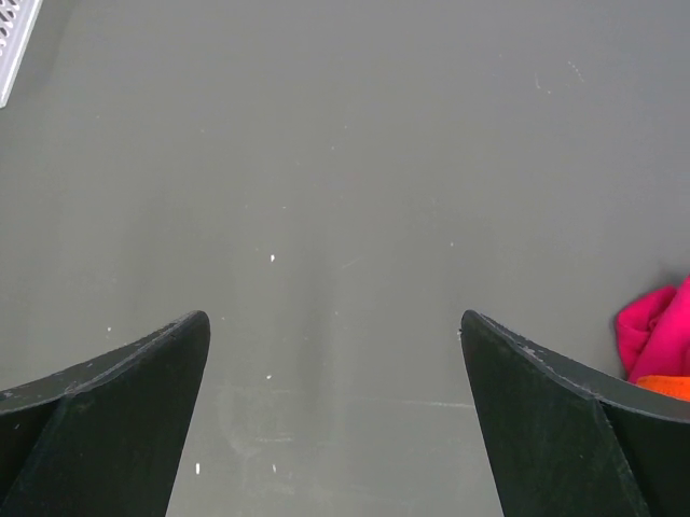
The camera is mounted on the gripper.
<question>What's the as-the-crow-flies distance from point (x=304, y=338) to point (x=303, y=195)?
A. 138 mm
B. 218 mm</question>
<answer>A</answer>
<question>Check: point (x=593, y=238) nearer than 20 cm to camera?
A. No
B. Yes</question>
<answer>A</answer>
